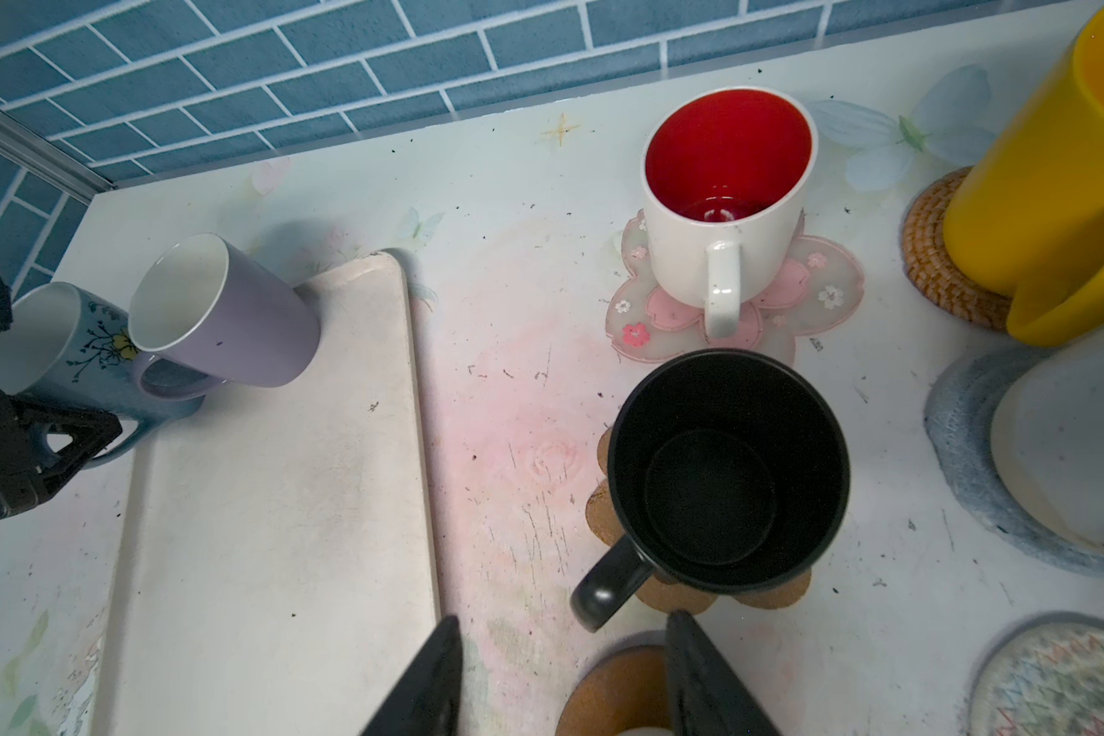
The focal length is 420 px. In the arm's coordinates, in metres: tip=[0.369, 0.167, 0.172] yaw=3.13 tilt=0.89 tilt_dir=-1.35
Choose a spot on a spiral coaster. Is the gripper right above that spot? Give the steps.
Spiral coaster: at (955, 293)
Where the gripper would land: (610, 609)
Gap right in the image ≈ 0.192 m
Gap up in the image ≈ 0.152 m
Image right, in the arm's axes = (cos(yaw), sin(yaw)) = (cos(3.13), sin(3.13)) = (-1.000, 0.012)
Image up, in the arm's axes = (-sin(yaw), cos(yaw)) = (-0.012, -1.000)
Move = gap right × image right + gap up × image up = 0.192 × (-1.000, 0.012) + 0.152 × (-0.012, -1.000) = (-0.194, -0.150) m
New position = tip + move = (0.369, 0.167) + (-0.194, -0.150) = (0.175, 0.017) m
Length of the move = √((-0.194)² + (-0.150)²) = 0.245 m
Lined up (within 0.02 m)? 0.245 ≥ 0.02, so no
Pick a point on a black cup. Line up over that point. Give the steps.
Black cup: at (730, 455)
Where the gripper would land: (610, 609)
Gap right in the image ≈ 0.059 m
Gap up in the image ≈ 0.071 m
Image right, in the arm's axes = (cos(yaw), sin(yaw)) = (cos(3.13), sin(3.13)) = (-1.000, 0.012)
Image up, in the arm's axes = (-sin(yaw), cos(yaw)) = (-0.012, -1.000)
Move = gap right × image right + gap up × image up = 0.059 × (-1.000, 0.012) + 0.071 × (-0.012, -1.000) = (-0.060, -0.070) m
New position = tip + move = (0.369, 0.167) + (-0.060, -0.070) = (0.309, 0.097) m
Length of the move = √((-0.060)² + (-0.070)²) = 0.092 m
Lined up before moving (within 0.02 m)? 0.092 ≥ 0.02, so no
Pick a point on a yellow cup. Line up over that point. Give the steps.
Yellow cup: at (1046, 217)
Where the gripper would land: (610, 609)
Gap right in the image ≈ 0.193 m
Gap up in the image ≈ 0.146 m
Image right, in the arm's axes = (cos(yaw), sin(yaw)) = (cos(3.13), sin(3.13)) = (-1.000, 0.012)
Image up, in the arm's axes = (-sin(yaw), cos(yaw)) = (-0.012, -1.000)
Move = gap right × image right + gap up × image up = 0.193 × (-1.000, 0.012) + 0.146 × (-0.012, -1.000) = (-0.195, -0.144) m
New position = tip + move = (0.369, 0.167) + (-0.195, -0.144) = (0.174, 0.023) m
Length of the move = √((-0.195)² + (-0.144)²) = 0.242 m
Lined up before moving (within 0.02 m)? 0.242 ≥ 0.02, so no
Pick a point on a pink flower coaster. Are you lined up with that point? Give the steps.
Pink flower coaster: at (808, 301)
Where the gripper would land: (610, 609)
Gap right in the image ≈ 0.118 m
Gap up in the image ≈ 0.159 m
Image right, in the arm's axes = (cos(yaw), sin(yaw)) = (cos(3.13), sin(3.13)) = (-1.000, 0.012)
Image up, in the arm's axes = (-sin(yaw), cos(yaw)) = (-0.012, -1.000)
Move = gap right × image right + gap up × image up = 0.118 × (-1.000, 0.012) + 0.159 × (-0.012, -1.000) = (-0.120, -0.158) m
New position = tip + move = (0.369, 0.167) + (-0.120, -0.158) = (0.249, 0.009) m
Length of the move = √((-0.120)² + (-0.158)²) = 0.198 m
Lined up (within 0.02 m)? 0.198 ≥ 0.02, so no
